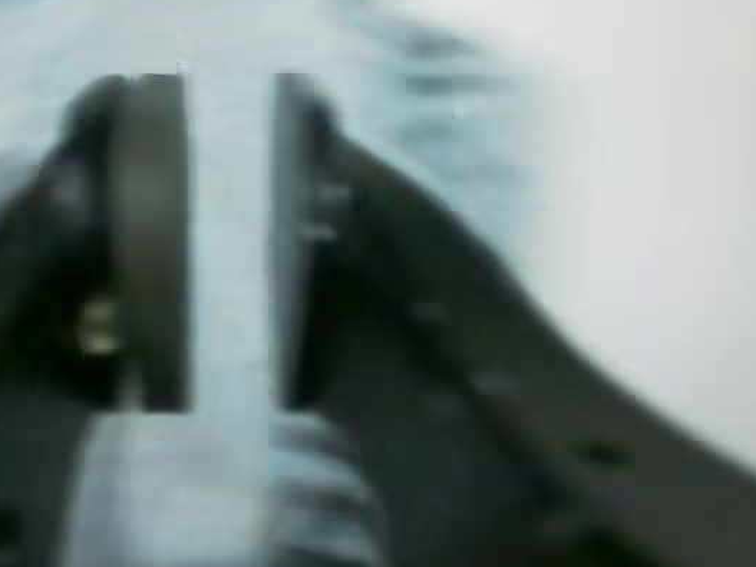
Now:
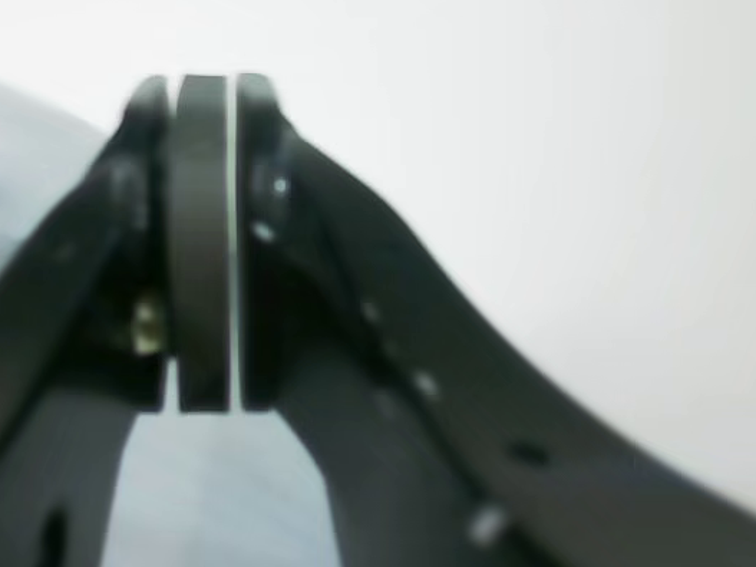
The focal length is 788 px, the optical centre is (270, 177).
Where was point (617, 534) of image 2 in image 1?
on the gripper
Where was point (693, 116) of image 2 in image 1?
out of view
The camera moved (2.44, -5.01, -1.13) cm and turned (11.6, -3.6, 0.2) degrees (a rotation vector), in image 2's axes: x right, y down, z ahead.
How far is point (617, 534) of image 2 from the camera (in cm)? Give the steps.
In image 1: it moves with the camera, so can't triangulate
Depth ≈ 5.1 cm
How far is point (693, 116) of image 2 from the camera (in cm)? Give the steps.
In image 1: out of view, so can't triangulate
Depth ≈ 27.8 cm
